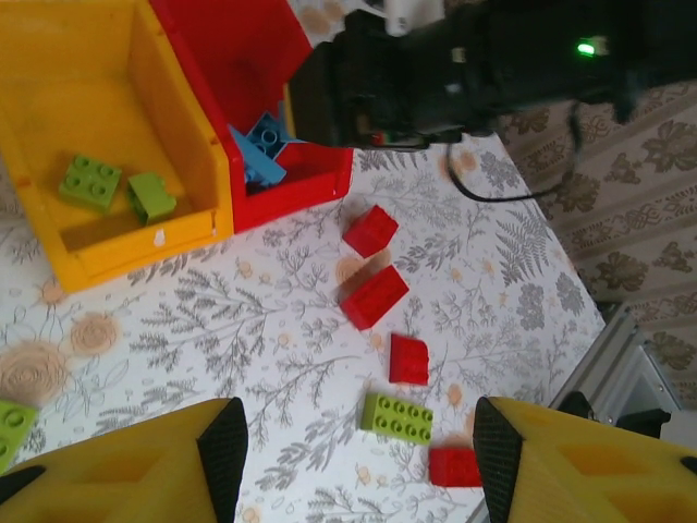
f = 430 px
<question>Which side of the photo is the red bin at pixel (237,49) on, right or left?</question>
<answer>left</answer>
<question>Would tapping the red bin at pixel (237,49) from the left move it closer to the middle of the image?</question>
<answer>yes</answer>
